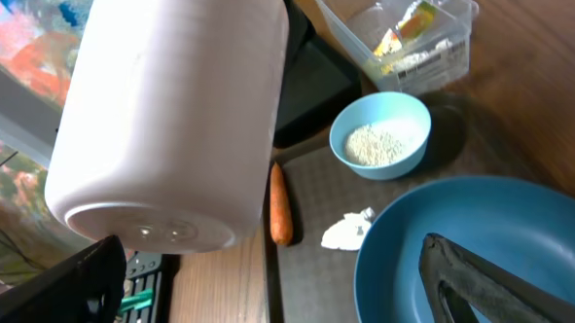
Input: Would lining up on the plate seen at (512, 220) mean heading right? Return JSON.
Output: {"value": true}
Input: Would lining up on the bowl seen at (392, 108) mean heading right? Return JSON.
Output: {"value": true}
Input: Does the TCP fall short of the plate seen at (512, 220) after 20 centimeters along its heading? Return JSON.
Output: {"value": false}
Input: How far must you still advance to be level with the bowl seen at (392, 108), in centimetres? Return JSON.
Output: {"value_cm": 32.6}
